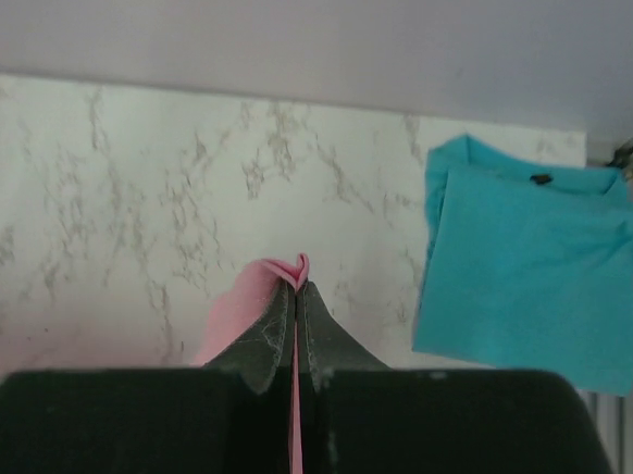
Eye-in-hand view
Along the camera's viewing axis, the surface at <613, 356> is 16 in out.
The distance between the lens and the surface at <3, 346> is 19 in.
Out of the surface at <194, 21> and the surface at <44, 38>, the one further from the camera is the surface at <44, 38>.
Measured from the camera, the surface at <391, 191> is 19 in away.
